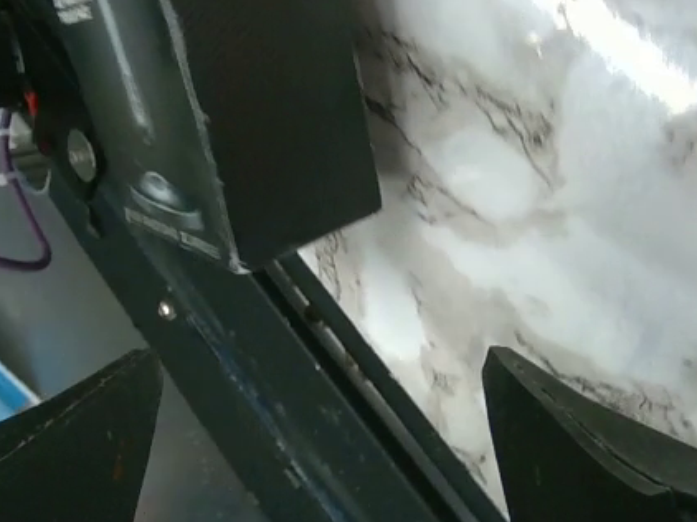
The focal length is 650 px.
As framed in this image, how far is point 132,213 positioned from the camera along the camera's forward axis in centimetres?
24.8

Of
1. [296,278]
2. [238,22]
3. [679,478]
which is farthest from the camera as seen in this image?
[296,278]

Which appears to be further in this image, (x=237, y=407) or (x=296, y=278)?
(x=237, y=407)

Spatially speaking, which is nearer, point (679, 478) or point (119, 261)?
point (679, 478)

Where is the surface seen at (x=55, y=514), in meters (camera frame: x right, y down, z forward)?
(-0.044, 0.038, 0.095)

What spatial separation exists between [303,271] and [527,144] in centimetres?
12.6

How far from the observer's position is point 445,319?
0.229 meters

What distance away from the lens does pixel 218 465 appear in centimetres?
38.7

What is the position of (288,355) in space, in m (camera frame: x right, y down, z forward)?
(-0.029, 0.045, 0.307)

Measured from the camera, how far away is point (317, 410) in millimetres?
303

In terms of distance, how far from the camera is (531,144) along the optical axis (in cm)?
18.6

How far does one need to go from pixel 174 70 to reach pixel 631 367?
15.1 centimetres

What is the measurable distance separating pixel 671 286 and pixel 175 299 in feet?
0.855

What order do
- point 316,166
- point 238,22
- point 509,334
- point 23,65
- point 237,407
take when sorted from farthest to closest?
point 23,65 > point 237,407 > point 509,334 > point 316,166 > point 238,22

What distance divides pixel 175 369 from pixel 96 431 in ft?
0.926

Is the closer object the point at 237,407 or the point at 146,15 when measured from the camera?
the point at 146,15

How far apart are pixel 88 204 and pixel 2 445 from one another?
0.328m

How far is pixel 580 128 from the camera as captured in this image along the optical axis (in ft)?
0.573

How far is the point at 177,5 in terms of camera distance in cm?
15.9

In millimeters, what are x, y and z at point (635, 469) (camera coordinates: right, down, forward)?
(35, 25, 77)

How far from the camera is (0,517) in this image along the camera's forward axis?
0.080m

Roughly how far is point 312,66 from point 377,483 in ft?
0.619

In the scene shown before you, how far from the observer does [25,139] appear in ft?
1.437
